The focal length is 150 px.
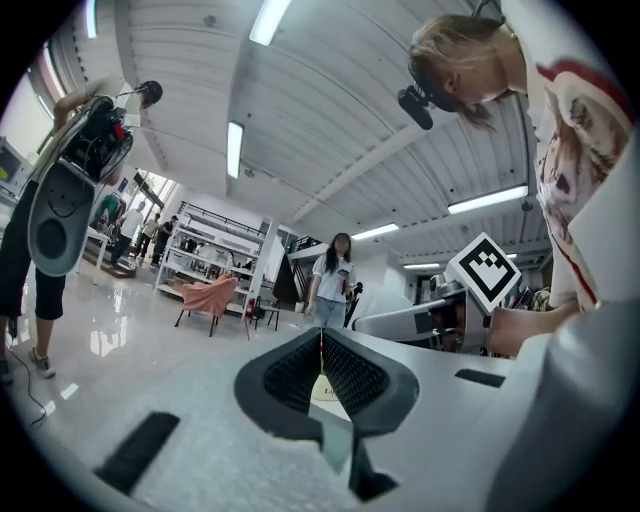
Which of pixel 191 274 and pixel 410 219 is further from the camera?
pixel 410 219

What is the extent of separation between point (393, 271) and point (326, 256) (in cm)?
409.7

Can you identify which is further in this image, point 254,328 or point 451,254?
point 451,254

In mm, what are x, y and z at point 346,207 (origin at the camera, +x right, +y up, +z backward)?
(562, 1089, -3260)

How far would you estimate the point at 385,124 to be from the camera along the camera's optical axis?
1368 mm

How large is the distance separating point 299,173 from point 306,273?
4496 millimetres

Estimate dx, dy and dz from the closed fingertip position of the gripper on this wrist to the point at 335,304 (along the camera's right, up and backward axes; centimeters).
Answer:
(13.7, -44.7, -139.8)

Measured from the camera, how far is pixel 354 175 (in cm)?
215.7

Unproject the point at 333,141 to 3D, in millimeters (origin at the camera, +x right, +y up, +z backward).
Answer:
(167, 1586, -1787)

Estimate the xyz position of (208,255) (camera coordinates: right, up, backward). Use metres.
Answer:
(-2.505, 0.013, -2.898)

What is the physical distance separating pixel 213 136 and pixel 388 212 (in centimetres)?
363.5

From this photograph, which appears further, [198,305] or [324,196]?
[324,196]

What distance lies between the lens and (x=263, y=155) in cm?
222.2

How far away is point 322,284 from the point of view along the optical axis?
1.53m

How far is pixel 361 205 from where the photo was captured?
120.50 inches

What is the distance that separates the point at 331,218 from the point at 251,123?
8.987 feet

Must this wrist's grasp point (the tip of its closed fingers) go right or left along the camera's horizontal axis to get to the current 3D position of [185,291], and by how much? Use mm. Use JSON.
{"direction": "left", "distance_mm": 1806}

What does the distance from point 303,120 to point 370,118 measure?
2.736 ft

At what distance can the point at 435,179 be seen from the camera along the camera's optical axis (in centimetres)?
186.4

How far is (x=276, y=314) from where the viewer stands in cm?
395.3

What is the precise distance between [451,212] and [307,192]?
8.808 feet

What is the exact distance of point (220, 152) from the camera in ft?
7.08

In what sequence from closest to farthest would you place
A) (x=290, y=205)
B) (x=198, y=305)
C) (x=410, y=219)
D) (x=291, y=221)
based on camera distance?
(x=198, y=305) < (x=410, y=219) < (x=290, y=205) < (x=291, y=221)

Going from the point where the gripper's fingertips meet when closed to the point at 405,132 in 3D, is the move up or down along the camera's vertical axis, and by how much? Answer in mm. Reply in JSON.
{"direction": "up", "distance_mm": 1501}

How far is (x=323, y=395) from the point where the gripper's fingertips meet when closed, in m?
0.41

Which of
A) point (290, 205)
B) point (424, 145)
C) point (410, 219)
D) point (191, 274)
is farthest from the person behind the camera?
point (290, 205)

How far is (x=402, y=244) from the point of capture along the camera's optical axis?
4251 mm
